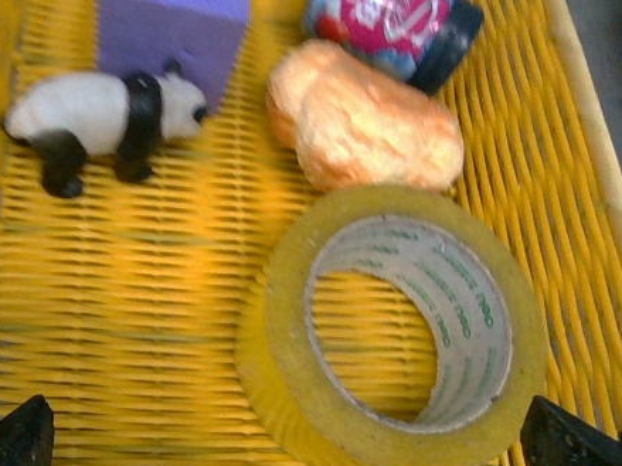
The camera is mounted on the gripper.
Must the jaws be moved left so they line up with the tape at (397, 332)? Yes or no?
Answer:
No.
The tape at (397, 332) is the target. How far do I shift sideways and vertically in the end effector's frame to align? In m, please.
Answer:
right 0.066, down 0.068
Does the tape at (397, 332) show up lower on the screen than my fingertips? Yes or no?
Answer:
No.
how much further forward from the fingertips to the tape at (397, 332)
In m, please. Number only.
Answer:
0.139
